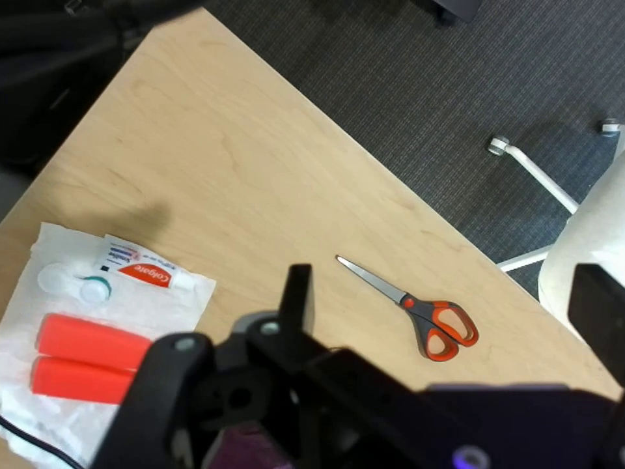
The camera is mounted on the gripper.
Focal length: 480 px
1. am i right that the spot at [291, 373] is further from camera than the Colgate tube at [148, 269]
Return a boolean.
False
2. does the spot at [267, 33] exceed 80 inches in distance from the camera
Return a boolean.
False
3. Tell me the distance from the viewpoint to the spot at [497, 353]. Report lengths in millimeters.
Close to 607 millimeters.
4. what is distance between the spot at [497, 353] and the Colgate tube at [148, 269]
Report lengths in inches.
Roughly 17.3 inches.
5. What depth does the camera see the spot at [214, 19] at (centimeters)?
Maybe 47.1 centimeters.
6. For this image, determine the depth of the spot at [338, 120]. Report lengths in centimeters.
Roughly 125.9 centimeters.
